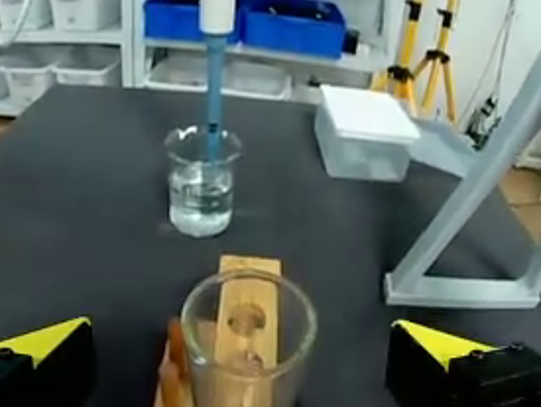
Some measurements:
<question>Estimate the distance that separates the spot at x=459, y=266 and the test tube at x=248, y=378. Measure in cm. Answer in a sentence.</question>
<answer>Going straight from the spot at x=459, y=266 to the test tube at x=248, y=378 covers 37.4 centimetres.</answer>
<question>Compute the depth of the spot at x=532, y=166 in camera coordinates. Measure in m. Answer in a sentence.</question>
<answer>The distance from the camera to the spot at x=532, y=166 is 2.321 metres.</answer>
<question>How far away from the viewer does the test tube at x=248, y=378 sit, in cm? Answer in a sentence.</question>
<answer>The test tube at x=248, y=378 lies at roughly 6.6 centimetres from the camera.</answer>
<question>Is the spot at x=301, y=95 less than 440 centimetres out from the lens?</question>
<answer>Yes.</answer>
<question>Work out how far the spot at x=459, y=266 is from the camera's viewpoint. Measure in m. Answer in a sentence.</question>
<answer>The camera sees the spot at x=459, y=266 at a depth of 0.385 metres.</answer>
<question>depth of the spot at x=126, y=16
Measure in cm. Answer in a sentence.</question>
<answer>In this image, the depth of the spot at x=126, y=16 is roughly 159.7 centimetres.</answer>
